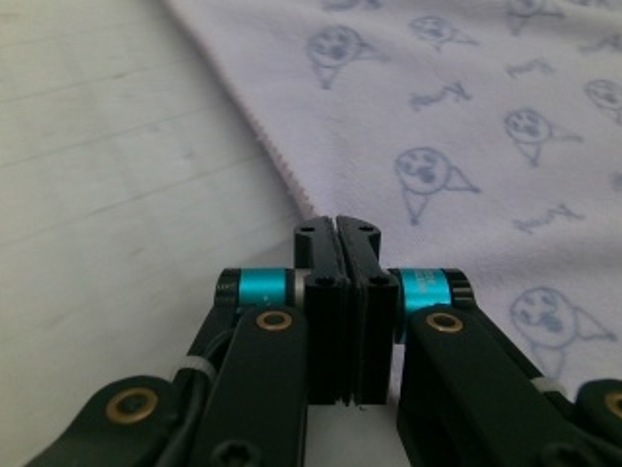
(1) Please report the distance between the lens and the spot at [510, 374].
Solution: roughly 0.061m
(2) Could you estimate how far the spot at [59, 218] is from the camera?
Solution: roughly 0.106m
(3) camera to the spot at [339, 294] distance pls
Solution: roughly 0.076m
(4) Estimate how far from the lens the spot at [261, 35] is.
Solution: roughly 0.158m
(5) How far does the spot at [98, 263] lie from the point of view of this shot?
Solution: roughly 0.103m
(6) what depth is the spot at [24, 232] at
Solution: roughly 0.102m
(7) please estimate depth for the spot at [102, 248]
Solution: roughly 0.105m
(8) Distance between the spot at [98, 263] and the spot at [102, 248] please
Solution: roughly 0.004m
